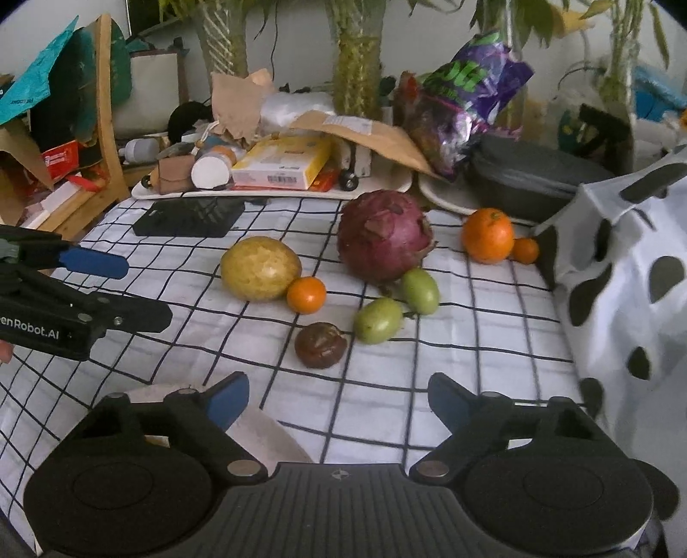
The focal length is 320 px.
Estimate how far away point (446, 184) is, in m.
0.369
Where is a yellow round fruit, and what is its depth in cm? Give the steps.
Position in the image: (258, 268)
Edges: (233, 294), (284, 244)
Span in the image = sqrt((284 - 233)^2 + (294 - 244)^2) = 71 px
Physical span ≈ 5.6 cm
Distance from the camera = focal length * physical span / span in the image = 320 * 5.6 / 71 = 25.2 cm
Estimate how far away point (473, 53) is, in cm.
27.8
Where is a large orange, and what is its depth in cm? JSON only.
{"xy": [487, 237], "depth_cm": 26.2}
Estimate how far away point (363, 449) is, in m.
0.177
